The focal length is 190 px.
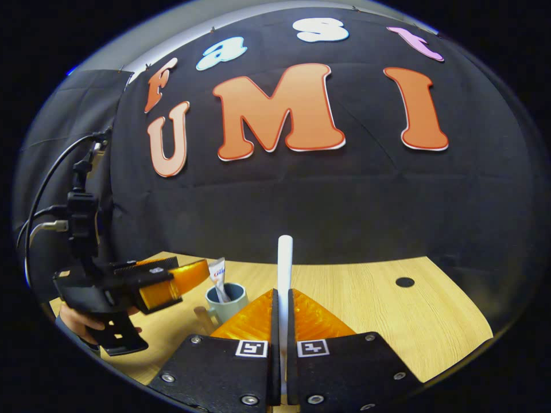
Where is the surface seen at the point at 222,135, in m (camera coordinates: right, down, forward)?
(-0.149, -0.228, 0.474)

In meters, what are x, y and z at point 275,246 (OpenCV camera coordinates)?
(-0.001, 0.133, 0.526)

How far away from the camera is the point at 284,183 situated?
461mm

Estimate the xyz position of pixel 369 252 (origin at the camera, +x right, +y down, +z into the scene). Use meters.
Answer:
(0.255, 0.139, 0.439)

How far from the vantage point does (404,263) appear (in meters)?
0.391

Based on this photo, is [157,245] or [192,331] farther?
[157,245]

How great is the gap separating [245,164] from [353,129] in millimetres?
293

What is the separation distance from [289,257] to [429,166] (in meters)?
0.427

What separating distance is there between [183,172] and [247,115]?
0.999 feet

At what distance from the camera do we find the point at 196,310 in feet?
0.713

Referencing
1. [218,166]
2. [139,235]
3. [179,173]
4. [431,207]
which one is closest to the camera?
[431,207]

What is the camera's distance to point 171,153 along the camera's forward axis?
562 mm

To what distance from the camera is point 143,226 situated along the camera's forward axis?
71.2cm

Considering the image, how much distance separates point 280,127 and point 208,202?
1.098ft

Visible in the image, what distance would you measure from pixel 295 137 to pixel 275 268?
15.92 inches

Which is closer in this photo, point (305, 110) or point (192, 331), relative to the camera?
point (192, 331)

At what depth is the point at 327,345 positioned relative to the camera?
0.055 m

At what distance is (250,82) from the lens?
1.311ft

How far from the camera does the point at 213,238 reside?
595 mm

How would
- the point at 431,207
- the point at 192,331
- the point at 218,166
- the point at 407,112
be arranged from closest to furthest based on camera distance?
the point at 192,331 → the point at 407,112 → the point at 431,207 → the point at 218,166

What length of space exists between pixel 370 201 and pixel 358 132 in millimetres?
186

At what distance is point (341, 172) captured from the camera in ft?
1.331

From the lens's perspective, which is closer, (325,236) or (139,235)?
(325,236)
